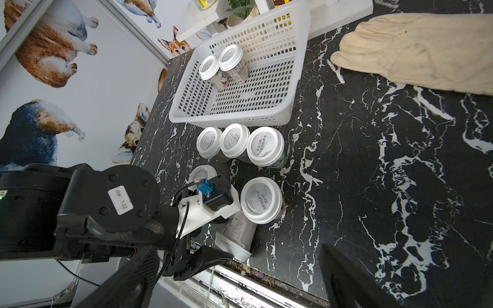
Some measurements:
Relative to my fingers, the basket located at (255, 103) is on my right.
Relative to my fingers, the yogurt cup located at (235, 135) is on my left.
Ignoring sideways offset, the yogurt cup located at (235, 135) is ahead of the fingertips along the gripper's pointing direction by 11.1 in.
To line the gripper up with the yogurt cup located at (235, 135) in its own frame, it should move 0.4 in left and 1.5 in down.
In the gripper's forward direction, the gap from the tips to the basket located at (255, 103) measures 15.9 in.
